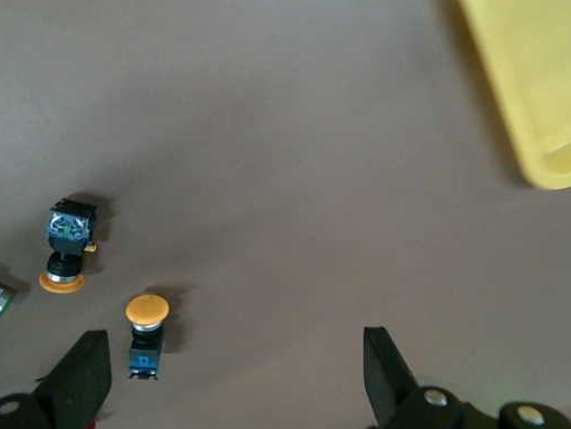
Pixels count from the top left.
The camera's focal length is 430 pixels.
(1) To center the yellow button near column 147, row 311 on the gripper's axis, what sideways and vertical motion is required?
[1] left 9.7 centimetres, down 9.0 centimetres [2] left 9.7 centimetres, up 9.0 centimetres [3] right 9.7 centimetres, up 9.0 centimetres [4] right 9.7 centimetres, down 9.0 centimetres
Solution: 1
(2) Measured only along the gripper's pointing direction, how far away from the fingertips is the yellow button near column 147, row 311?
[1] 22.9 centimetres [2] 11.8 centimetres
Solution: 1
